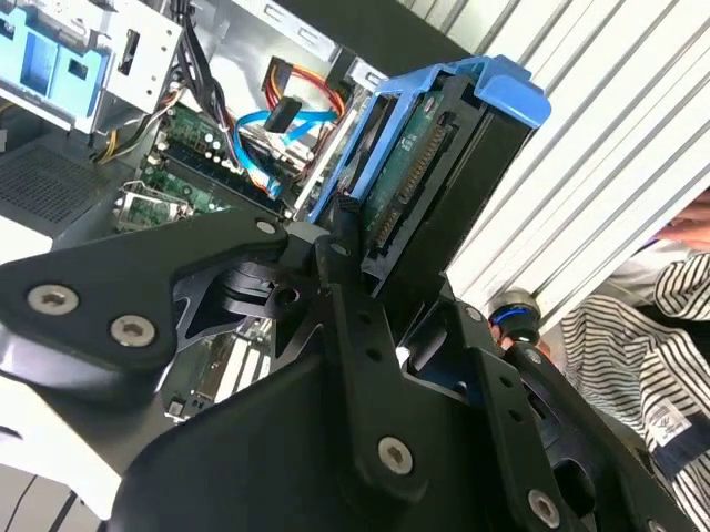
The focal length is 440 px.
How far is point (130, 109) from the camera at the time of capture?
0.344m

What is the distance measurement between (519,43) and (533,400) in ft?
1.301

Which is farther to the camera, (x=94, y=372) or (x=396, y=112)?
(x=396, y=112)

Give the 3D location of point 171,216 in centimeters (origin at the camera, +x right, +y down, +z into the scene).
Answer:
(-20.1, -5.3, 48.7)

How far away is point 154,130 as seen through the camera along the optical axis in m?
0.447

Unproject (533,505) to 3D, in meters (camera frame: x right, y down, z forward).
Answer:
(0.027, 0.036, 0.066)

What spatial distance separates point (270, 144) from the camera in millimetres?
401

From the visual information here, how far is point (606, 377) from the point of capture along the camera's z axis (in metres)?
0.849

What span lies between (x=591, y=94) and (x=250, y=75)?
33.4cm

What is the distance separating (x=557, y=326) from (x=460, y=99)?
806 mm

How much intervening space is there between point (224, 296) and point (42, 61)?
26.7 centimetres

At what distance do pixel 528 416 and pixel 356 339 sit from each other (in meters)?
0.037

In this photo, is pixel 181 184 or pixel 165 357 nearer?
pixel 165 357

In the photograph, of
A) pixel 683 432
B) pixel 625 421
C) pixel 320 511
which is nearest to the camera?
pixel 320 511

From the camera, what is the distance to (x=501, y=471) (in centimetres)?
7.0

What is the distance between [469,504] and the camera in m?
0.068

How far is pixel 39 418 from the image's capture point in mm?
62

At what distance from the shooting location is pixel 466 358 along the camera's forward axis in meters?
0.102

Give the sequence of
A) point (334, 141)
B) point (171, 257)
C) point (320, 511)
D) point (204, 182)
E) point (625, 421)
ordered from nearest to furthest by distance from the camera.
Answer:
point (320, 511)
point (171, 257)
point (334, 141)
point (204, 182)
point (625, 421)

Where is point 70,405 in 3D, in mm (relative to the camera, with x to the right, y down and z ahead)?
(-40, 20, 62)

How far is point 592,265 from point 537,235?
86 millimetres

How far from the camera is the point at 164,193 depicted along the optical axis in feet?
1.564
